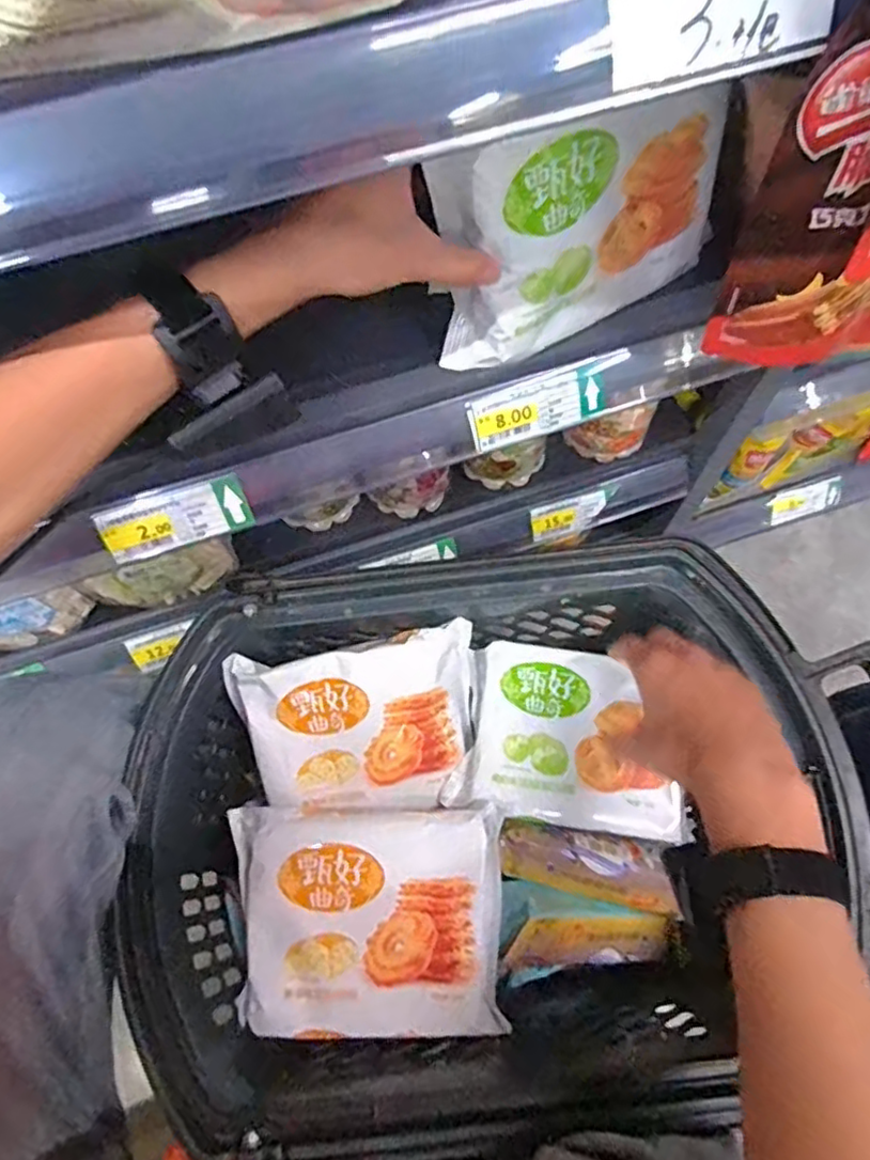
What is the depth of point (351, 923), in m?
0.465
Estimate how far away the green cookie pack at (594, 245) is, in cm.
39.8
